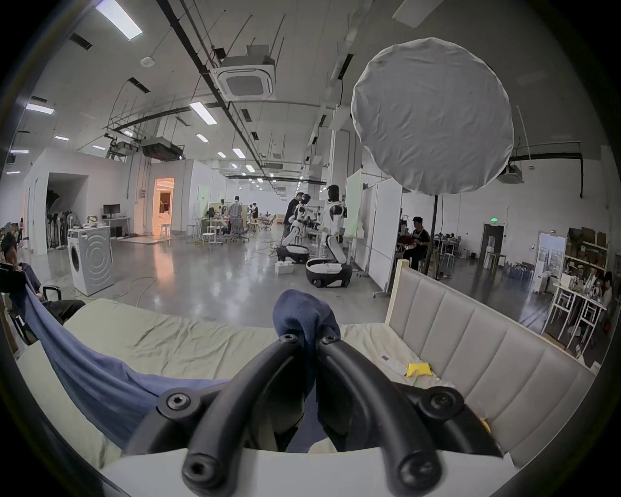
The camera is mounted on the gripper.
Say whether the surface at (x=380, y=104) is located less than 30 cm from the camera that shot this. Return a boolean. False
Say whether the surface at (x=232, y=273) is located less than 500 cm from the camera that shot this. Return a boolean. True
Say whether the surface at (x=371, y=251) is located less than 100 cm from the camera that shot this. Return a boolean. False
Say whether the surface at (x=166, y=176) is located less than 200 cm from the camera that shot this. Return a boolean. False
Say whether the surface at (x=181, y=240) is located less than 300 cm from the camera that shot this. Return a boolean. False
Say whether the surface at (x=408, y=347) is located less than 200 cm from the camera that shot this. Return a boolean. True
